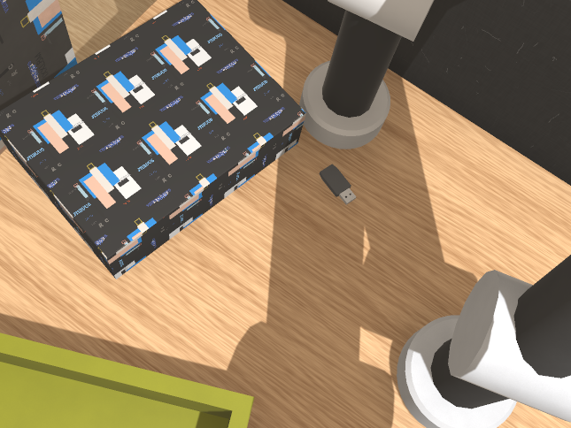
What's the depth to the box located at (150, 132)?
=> 58.7 cm
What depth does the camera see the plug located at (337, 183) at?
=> 64.9 cm
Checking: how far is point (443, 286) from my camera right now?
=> 62.8 cm
